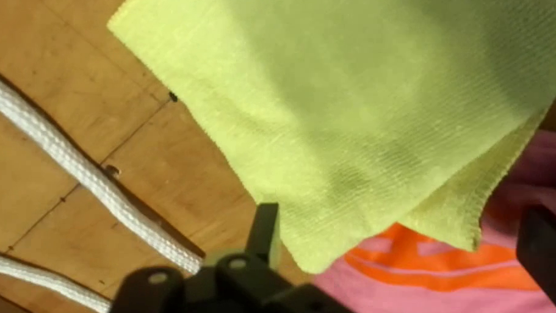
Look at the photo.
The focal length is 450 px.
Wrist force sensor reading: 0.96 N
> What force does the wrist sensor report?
The wrist sensor reports a force of 0.96 N.
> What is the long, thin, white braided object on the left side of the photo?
A rope or cord
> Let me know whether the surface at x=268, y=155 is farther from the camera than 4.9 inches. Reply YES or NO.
YES
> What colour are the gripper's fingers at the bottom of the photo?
The gripper's fingers are black.
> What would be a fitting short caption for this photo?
Gripper above cloths on wood
